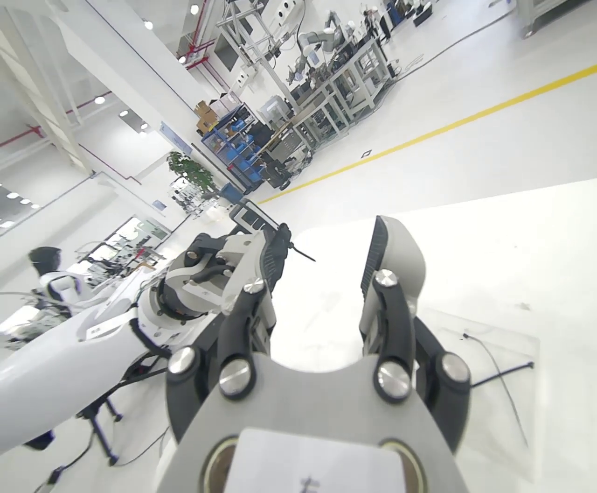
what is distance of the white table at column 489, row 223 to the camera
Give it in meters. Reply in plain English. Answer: The white table at column 489, row 223 appears at a camera distance of 0.309 meters.
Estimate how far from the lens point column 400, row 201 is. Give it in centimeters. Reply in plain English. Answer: The z-distance from the camera to point column 400, row 201 is 157.2 centimeters.
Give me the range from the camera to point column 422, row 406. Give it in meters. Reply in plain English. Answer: Point column 422, row 406 sits 0.052 meters from the camera.
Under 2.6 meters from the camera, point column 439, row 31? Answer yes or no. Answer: no
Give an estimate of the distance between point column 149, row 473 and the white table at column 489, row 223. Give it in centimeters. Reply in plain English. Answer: Measured point to point, point column 149, row 473 and the white table at column 489, row 223 are 234.5 centimeters apart.
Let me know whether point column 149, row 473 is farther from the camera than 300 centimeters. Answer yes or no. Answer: no
